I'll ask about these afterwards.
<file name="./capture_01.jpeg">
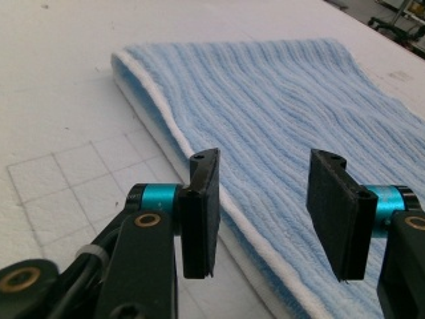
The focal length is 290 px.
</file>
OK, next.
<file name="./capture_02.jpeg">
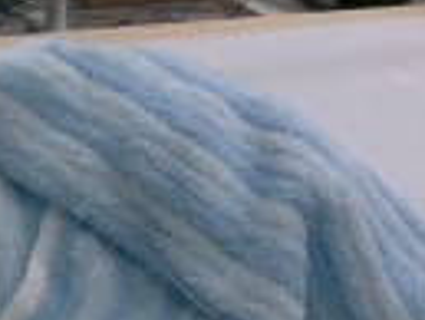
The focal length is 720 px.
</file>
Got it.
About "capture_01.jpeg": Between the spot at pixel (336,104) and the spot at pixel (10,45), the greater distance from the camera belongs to the spot at pixel (336,104).
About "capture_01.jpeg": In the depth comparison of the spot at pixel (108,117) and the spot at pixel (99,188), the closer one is the spot at pixel (99,188).
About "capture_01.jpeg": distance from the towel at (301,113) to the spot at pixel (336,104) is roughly 2 in
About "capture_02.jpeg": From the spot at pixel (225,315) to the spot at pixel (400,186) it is 7 in.
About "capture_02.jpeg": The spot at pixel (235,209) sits 7 in from the camera.
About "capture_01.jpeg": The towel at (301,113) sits 9 in from the camera.
